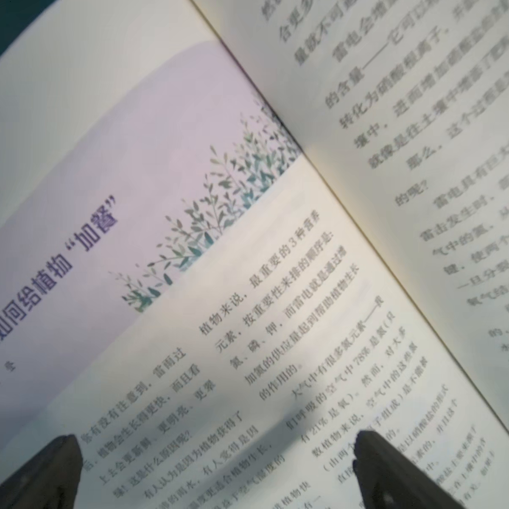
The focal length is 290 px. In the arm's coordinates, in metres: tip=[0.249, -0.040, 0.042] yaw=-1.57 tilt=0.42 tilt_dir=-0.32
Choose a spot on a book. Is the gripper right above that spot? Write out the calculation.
Book: pixel (207, 251)
Going straight down, the gripper lands at: (213, 394)
Error right in the image ≈ -0.003 m
Error up in the image ≈ 0.054 m
Image right, in the arm's axes = (cos(yaw), sin(yaw)) = (cos(-1.57), sin(-1.57)) = (0.001, -1.000)
Image up, in the arm's axes = (-sin(yaw), cos(yaw)) = (1.000, 0.001)
Move = error right · image right + error up · image up = -0.003 · (0.001, -1.000) + 0.054 · (1.000, 0.001) = (0.054, 0.003) m
Target = tip + move = (0.249, -0.040) + (0.054, 0.003) = (0.303, -0.037) m
Distance to move = √(0.054² + 0.003²) = 0.054 m
Lined up (within 0.02 m)? 0.054 ≥ 0.02, so no
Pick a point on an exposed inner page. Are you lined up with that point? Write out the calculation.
Exposed inner page: pixel (453, 110)
Going straight down, the gripper lands at: (213, 394)
Error right in the image ≈ 0.071 m
Error up in the image ≈ 0.095 m
Image right, in the arm's axes = (cos(yaw), sin(yaw)) = (cos(-1.57), sin(-1.57)) = (0.001, -1.000)
Image up, in the arm's axes = (-sin(yaw), cos(yaw)) = (1.000, 0.001)
Move = error right · image right + error up · image up = 0.071 · (0.001, -1.000) + 0.095 · (1.000, 0.001) = (0.095, -0.071) m
Target = tip + move = (0.249, -0.040) + (0.095, -0.071) = (0.344, -0.111) m
Distance to move = √(0.095² + (-0.071)²) = 0.119 m
Lined up (within 0.02 m)? 0.119 ≥ 0.02, so no
